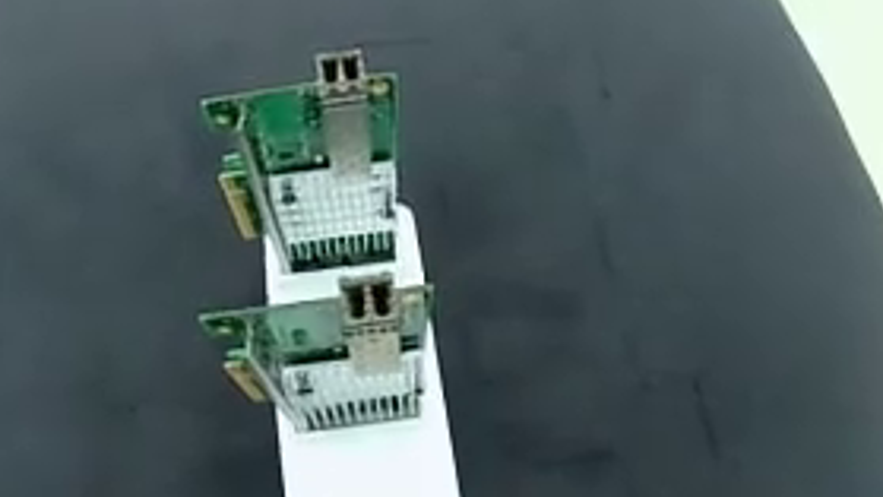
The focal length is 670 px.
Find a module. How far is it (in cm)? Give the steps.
Pixel: (308, 172)
Edges: (219, 177), (395, 152)
Size in pixels = sqrt((395 - 219)^2 + (177 - 152)^2) = 178 px
Real size ≈ 6.7 cm
Depth = focal length * real size / size in pixels = 670 * 6.7 / 178 = 25.2 cm
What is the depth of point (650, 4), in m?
0.431
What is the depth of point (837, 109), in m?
0.403
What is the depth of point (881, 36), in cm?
152.7
